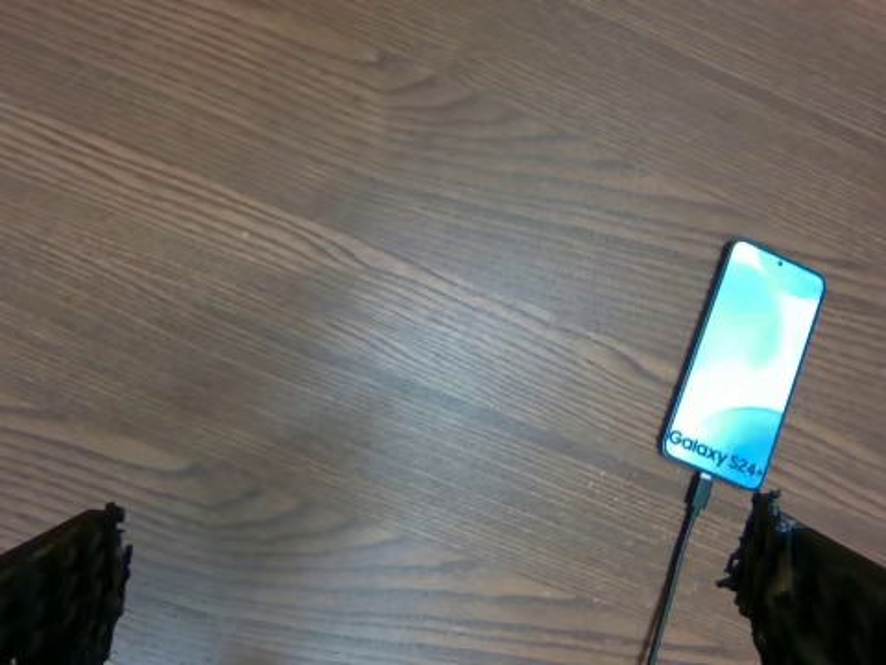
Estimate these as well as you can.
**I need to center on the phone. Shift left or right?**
right

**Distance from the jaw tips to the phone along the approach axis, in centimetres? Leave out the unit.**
27.8

